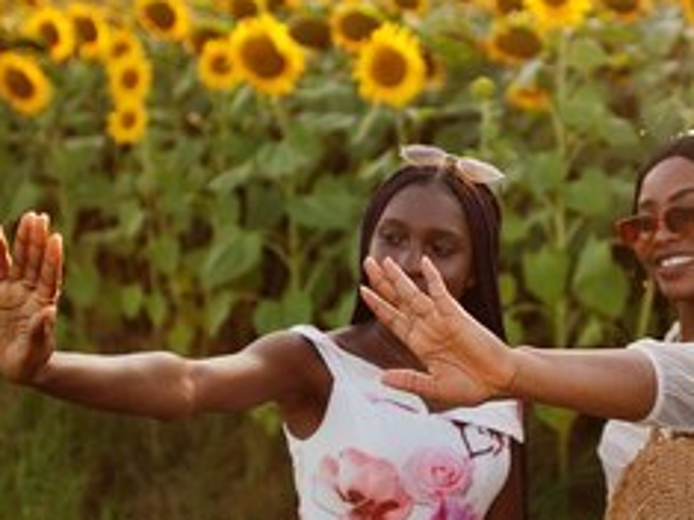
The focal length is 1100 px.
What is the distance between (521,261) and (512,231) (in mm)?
341

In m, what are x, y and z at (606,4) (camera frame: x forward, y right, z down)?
(4.14, 1.00, -0.98)

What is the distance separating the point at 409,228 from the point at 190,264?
282cm

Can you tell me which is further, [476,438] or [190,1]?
[190,1]

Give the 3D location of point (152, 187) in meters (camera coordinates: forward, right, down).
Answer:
(4.83, -0.80, -0.30)

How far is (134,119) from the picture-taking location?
15.7ft

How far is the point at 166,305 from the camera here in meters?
4.91

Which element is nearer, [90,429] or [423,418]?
[423,418]

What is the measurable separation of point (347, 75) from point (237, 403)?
295 centimetres

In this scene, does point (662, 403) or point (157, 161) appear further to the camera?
point (157, 161)

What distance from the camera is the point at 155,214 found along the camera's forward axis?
4951 millimetres

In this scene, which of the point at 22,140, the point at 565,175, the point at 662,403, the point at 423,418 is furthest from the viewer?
the point at 22,140

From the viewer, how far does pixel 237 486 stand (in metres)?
4.06

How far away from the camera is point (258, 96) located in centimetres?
464

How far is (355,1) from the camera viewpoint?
479 centimetres

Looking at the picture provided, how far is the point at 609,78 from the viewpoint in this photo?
428 cm

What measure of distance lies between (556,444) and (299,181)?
56.3 inches

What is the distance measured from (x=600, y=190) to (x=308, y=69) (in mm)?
1906

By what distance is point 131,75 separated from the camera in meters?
4.80

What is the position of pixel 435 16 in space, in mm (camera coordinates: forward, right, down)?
(4421, 361, -976)

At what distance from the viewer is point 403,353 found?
7.17 ft

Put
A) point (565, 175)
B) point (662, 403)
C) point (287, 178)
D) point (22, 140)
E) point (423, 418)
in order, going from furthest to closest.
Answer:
1. point (22, 140)
2. point (287, 178)
3. point (565, 175)
4. point (423, 418)
5. point (662, 403)

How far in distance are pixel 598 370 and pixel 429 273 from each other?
33cm
